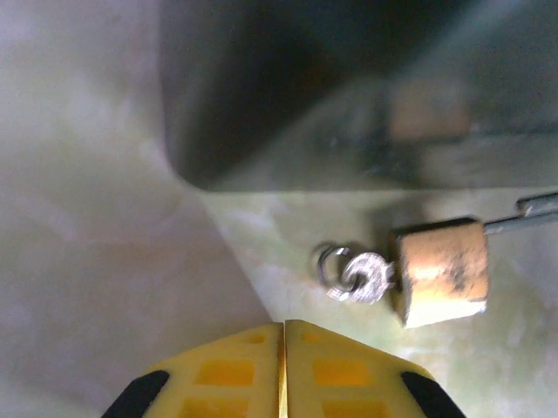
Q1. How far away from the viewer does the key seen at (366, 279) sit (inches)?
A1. 4.1 inches or so.

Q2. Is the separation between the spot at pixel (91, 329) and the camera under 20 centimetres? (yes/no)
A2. yes

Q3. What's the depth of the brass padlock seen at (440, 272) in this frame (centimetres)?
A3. That's 9.6 centimetres.

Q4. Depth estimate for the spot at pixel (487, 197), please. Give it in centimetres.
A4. The spot at pixel (487, 197) sits about 13.4 centimetres away.

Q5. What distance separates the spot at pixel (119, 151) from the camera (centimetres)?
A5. I'd say 8.4 centimetres.

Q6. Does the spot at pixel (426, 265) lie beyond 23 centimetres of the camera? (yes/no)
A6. no

